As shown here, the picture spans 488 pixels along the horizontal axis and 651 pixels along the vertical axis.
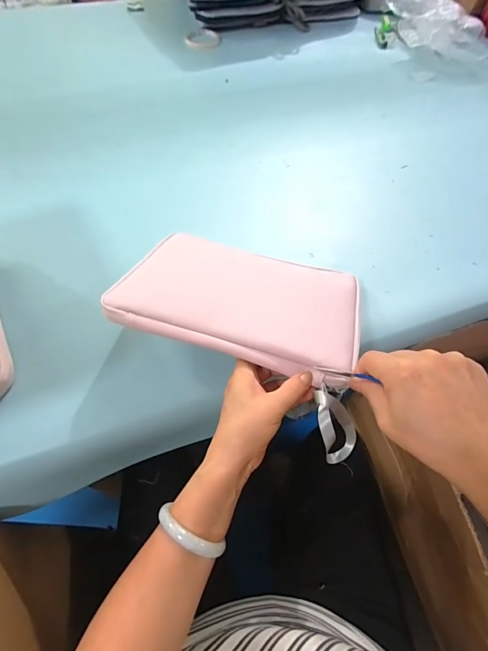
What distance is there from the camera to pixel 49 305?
0.49 metres

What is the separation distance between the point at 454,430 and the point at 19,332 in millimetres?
489

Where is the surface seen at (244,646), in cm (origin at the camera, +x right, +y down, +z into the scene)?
(0.1, 29.9, 32.7)

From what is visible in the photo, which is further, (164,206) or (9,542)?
(164,206)

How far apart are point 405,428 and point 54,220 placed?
0.56m

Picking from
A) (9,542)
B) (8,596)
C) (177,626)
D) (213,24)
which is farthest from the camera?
(213,24)

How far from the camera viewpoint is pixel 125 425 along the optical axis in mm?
417

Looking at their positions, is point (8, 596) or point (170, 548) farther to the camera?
point (8, 596)

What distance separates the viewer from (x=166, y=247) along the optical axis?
0.48 m

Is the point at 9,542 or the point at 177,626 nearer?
the point at 177,626

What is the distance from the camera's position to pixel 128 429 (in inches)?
16.47

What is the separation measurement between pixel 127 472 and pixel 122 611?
1.095 feet

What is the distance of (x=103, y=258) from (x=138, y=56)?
594 mm

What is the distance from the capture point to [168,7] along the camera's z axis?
3.041ft

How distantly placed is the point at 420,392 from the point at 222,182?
1.731 ft

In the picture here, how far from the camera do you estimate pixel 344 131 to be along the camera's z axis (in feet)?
2.37

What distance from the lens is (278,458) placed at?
0.62 m

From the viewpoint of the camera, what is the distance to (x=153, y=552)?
0.960 feet

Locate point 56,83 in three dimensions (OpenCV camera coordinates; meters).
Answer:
(-0.396, -0.511, 0.741)

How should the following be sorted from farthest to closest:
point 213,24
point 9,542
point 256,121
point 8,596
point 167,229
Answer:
1. point 213,24
2. point 256,121
3. point 167,229
4. point 9,542
5. point 8,596

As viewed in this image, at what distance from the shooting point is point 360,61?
85.6 cm

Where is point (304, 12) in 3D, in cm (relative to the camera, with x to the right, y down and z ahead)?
(15.1, -77.5, 86.9)

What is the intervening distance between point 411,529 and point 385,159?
63.7 centimetres
